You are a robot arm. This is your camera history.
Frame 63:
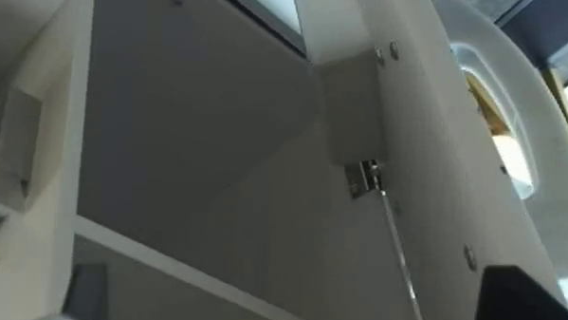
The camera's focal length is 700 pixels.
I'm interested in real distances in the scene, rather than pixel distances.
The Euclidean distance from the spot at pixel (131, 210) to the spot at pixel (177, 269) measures 33.7 cm.
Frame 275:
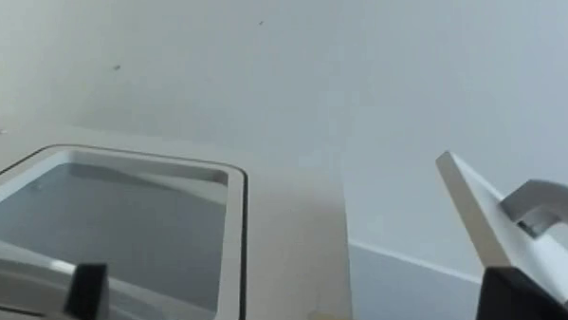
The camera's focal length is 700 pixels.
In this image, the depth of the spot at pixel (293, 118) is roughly 54.0 cm.
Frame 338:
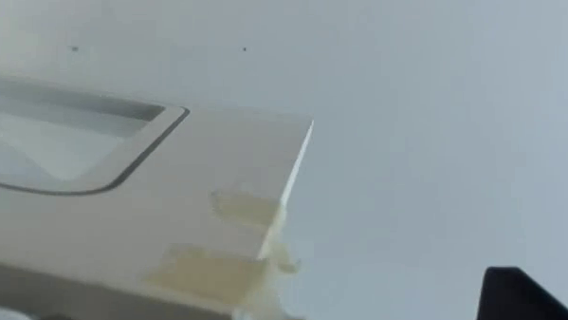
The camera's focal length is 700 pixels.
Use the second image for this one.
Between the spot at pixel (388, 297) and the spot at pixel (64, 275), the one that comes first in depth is the spot at pixel (64, 275).
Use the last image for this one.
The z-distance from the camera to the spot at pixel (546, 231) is 45.5 cm.
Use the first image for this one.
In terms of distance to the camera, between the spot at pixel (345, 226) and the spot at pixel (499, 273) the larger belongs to the spot at pixel (345, 226).
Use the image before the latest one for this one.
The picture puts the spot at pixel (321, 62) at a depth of 52.6 cm.
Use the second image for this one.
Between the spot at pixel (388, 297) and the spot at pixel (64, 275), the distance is 30.9 cm.
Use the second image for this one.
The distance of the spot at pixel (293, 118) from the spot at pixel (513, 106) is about 15.2 cm.
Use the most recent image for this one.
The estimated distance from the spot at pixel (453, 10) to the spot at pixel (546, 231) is 14.6 cm.
